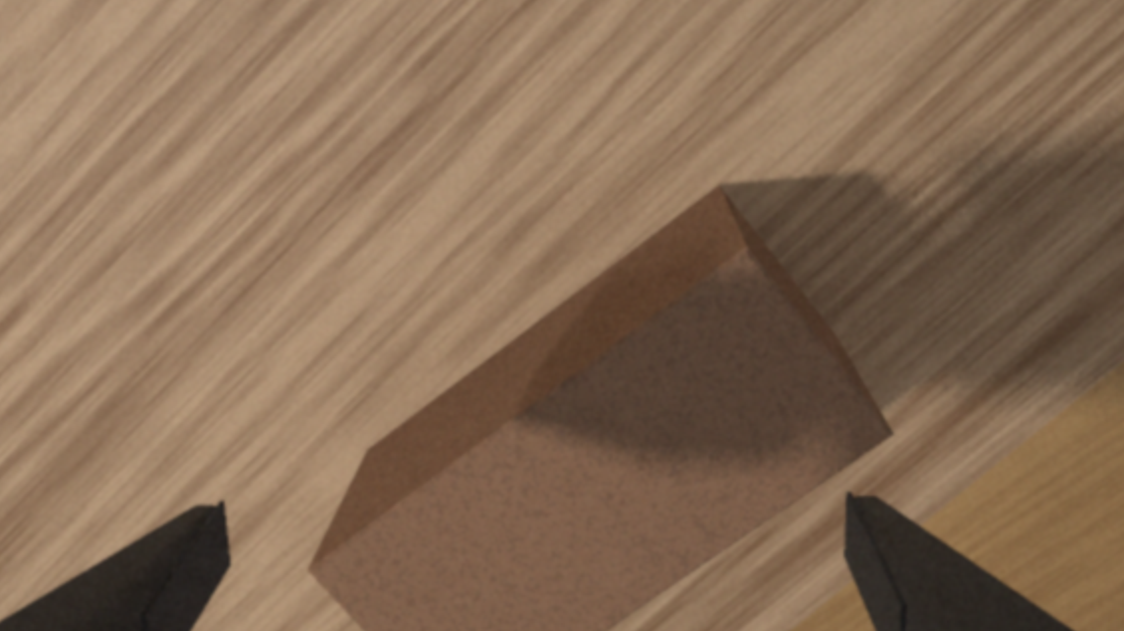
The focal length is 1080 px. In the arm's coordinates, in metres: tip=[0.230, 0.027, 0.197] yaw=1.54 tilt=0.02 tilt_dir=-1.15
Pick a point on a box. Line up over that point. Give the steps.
Box: pixel (595, 460)
Going straight down, the gripper lands at: (568, 293)
Gap right in the image ≈ 0.008 m
Gap up in the image ≈ -0.017 m
Image right, in the arm's axes = (cos(yaw), sin(yaw)) = (cos(1.54), sin(1.54)) = (0.031, 1.000)
Image up, in the arm's axes = (-sin(yaw), cos(yaw)) = (-1.000, 0.031)
Move = gap right × image right + gap up × image up = 0.008 × (0.031, 1.000) + (-0.017) × (-1.000, 0.031) = (0.017, 0.007) m
Goal = tip + move = (0.230, 0.027) + (0.017, 0.007) = (0.247, 0.034) m
Length of the move = √(0.017² + 0.007²) = 0.018 m
Lined up to begin with (within 0.02 m)? 0.018 < 0.02, so yes
